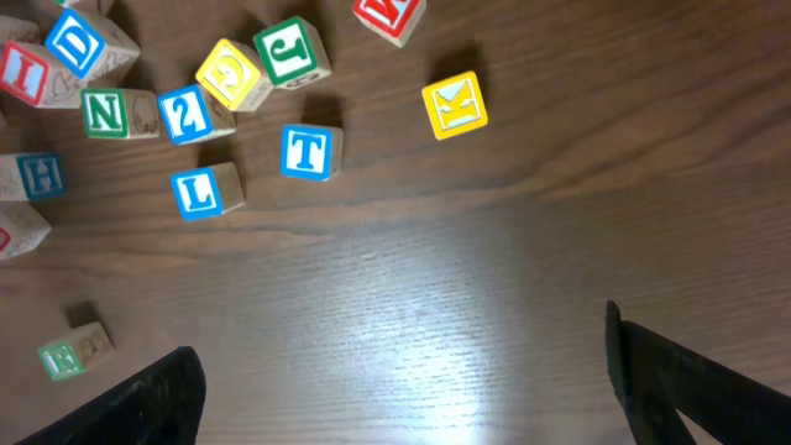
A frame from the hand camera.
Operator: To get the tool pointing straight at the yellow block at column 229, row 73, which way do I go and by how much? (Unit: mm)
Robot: Left: 96mm, then up: 53mm
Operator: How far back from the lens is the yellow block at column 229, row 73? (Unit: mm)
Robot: 233mm
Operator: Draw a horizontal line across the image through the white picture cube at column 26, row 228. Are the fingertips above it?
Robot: No
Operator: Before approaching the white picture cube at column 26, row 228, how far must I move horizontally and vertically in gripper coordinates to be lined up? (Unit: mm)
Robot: Left: 269mm, then down: 54mm
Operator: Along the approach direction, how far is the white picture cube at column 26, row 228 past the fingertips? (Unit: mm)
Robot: 188mm
